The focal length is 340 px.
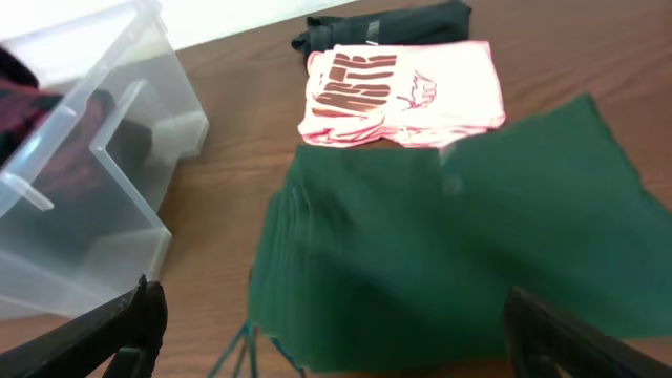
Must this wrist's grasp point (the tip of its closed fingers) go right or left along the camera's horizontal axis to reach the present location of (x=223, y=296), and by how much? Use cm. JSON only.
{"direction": "left", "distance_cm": 8.1}

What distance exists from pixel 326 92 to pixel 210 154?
5.76 inches

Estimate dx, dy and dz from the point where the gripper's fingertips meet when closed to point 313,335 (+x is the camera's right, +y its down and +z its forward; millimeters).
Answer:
(-11, 47, 93)

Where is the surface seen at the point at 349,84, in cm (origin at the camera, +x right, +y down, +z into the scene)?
(1.5, -9.8, 32.2)

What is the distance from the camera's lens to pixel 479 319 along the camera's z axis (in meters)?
0.183

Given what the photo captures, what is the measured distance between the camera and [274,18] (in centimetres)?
56.2

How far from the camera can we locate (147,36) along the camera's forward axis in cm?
30.0

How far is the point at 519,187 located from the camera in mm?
218

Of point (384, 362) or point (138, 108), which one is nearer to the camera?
point (384, 362)

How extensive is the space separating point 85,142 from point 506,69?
1.219ft

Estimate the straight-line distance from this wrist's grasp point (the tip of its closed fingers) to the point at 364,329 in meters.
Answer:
0.104

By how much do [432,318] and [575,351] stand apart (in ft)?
0.406

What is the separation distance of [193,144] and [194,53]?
26.3cm

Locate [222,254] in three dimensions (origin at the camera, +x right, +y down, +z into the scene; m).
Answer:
(-0.090, 0.055, 0.277)

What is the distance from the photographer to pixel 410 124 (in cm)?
28.8

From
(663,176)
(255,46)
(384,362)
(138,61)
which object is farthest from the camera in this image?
(255,46)

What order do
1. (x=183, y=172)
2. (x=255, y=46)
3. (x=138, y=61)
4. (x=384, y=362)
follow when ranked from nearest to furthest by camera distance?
(x=384, y=362)
(x=138, y=61)
(x=183, y=172)
(x=255, y=46)

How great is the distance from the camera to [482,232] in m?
0.207

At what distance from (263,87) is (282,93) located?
0.128 feet

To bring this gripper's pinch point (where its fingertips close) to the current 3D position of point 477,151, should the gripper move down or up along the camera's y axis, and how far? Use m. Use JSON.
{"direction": "up", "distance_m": 0.060}

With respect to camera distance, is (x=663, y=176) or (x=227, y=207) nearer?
(x=663, y=176)

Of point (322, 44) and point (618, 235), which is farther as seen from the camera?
point (322, 44)

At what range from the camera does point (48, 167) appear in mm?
203

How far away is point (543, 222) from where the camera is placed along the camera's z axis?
0.203 m

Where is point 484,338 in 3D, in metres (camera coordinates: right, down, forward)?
(0.081, 0.080, 0.180)

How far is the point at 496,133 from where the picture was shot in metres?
0.243

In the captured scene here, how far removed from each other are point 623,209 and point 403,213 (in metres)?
0.125
